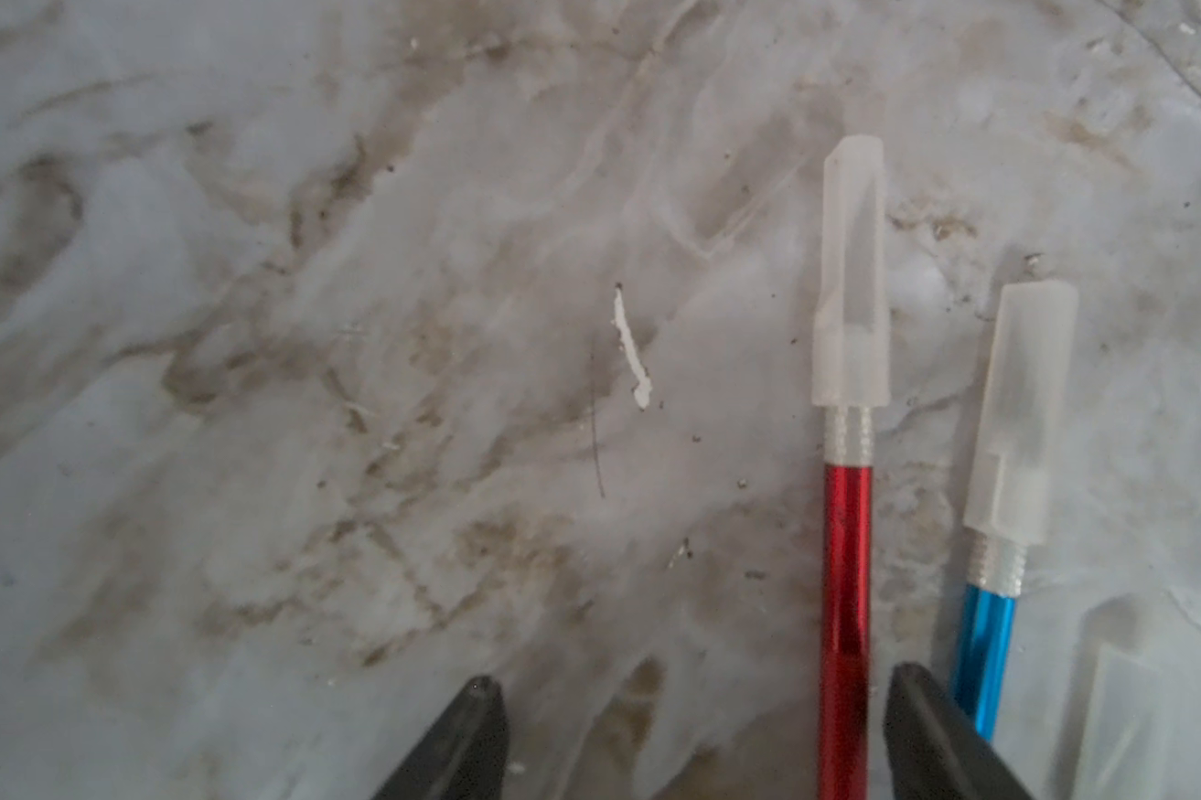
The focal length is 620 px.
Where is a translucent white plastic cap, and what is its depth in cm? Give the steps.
Position in the image: (852, 325)
Opposite edges: (851, 136), (851, 406)
Size in the image = 406 - 136 = 270 px
Physical size ≈ 4.4 cm
Depth = focal length × physical size / size in the image = 620 × 4.4 / 270 = 10.1 cm
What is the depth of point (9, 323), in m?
0.091
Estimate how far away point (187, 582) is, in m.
0.093
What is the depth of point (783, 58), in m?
0.108
